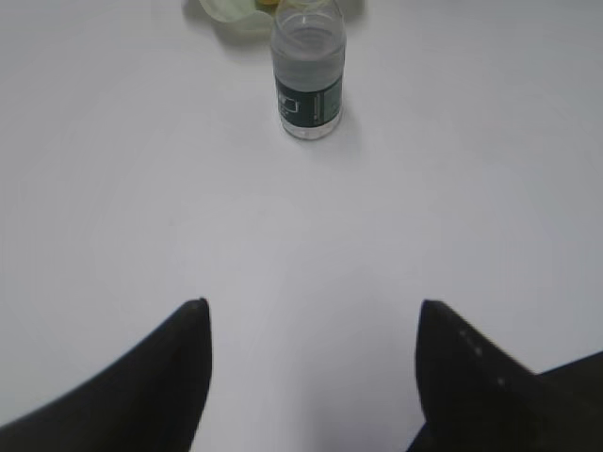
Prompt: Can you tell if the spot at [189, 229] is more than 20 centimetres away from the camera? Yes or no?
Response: yes

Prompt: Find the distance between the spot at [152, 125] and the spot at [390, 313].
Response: 28.2 centimetres

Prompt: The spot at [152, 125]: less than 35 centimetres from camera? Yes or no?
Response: no

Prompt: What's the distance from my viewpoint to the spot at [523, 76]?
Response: 45.7 centimetres

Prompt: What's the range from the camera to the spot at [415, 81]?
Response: 45.9 centimetres

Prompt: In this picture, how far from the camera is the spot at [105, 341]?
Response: 36.8 centimetres

